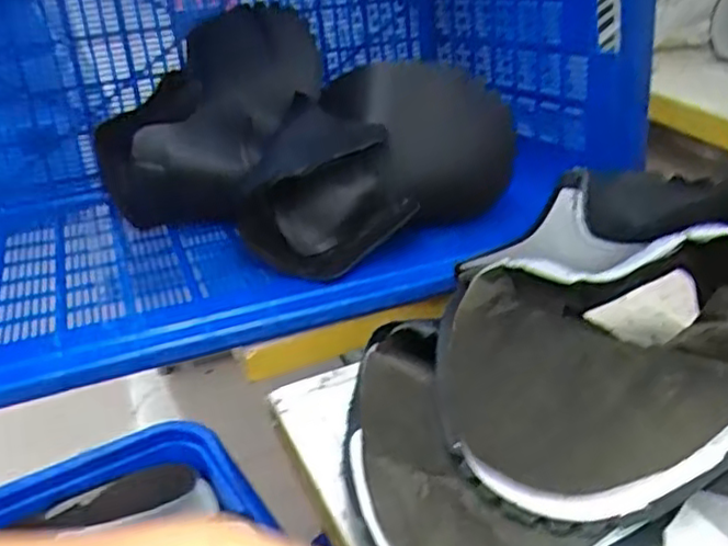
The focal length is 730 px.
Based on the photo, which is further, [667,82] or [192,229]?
[667,82]

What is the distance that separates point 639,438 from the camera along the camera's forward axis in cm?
45.8

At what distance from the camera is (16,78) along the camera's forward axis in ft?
3.087

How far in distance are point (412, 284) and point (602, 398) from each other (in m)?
0.267

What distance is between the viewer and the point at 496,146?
797mm

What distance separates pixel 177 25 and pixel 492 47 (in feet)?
1.348

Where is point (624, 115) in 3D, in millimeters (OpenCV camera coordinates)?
(255, -154, 716)

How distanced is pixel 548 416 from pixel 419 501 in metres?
0.102

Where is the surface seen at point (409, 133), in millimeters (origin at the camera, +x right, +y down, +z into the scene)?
(49, -151, 787)

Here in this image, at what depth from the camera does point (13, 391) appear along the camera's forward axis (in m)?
0.608

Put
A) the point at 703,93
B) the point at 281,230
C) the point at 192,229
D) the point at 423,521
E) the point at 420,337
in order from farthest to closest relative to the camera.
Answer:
the point at 703,93 → the point at 192,229 → the point at 281,230 → the point at 420,337 → the point at 423,521

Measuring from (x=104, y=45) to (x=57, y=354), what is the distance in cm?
49.2

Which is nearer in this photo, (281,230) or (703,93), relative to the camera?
(281,230)

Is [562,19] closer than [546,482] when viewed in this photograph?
No

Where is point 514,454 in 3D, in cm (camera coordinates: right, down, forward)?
(9.8, 11.8, 47.4)

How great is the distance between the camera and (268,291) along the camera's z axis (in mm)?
703

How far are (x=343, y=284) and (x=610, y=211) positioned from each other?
0.873 feet

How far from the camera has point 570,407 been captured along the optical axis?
1.582ft

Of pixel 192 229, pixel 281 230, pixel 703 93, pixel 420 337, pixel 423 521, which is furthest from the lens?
pixel 703 93

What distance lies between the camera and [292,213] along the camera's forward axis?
0.751 metres

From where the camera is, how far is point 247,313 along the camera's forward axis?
2.233 feet

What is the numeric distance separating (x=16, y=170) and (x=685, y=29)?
3.452ft

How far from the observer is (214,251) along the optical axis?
0.837 meters
